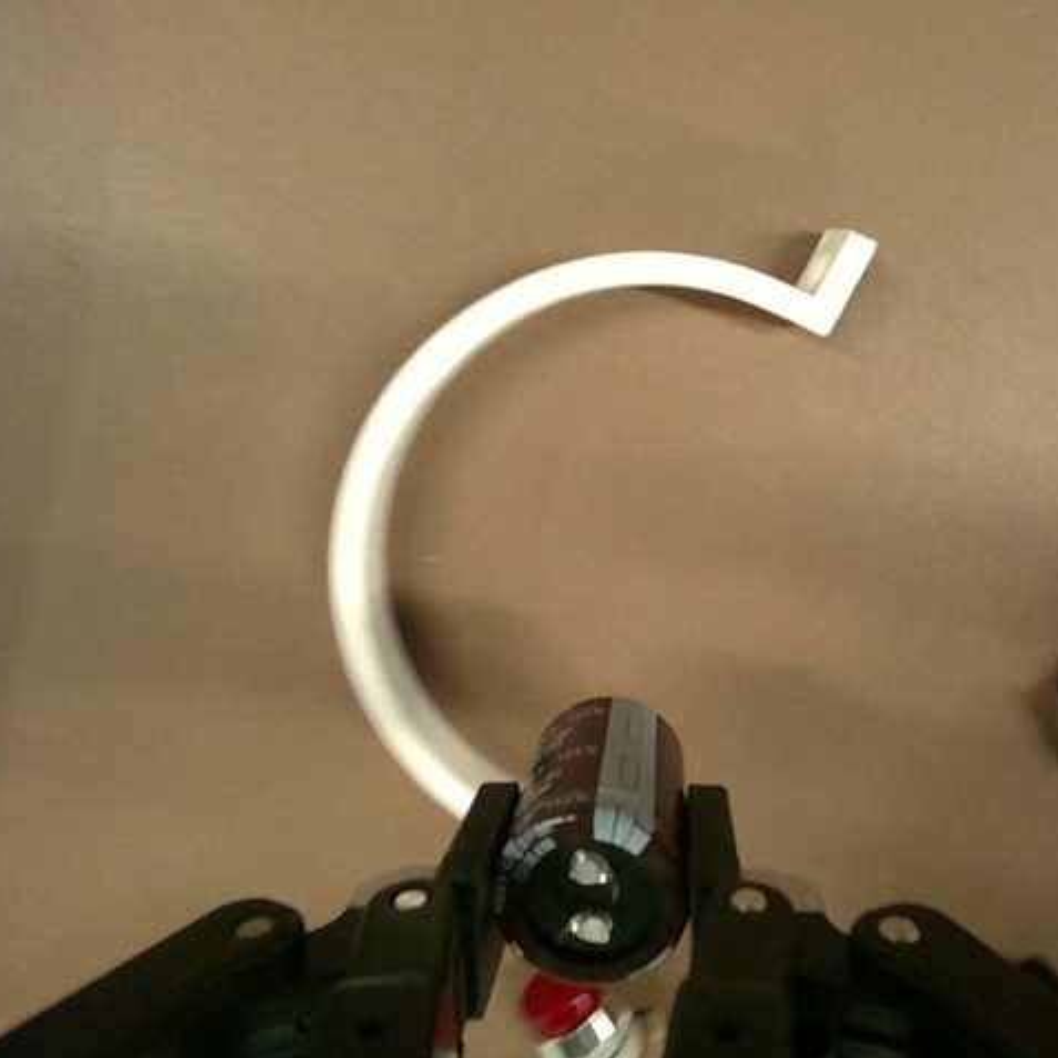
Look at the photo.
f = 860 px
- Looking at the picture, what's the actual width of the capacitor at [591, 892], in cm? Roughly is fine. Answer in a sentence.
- To fit around the capacitor at [591, 892], the fingers should spread 3 centimeters.
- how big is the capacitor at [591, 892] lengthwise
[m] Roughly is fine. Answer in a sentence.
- The longest visible dimension of the capacitor at [591, 892] is 0.05 meters.
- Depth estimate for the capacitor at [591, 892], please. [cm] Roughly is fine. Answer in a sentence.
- In camera coordinates, the capacitor at [591, 892] has a depth of 13 centimeters.
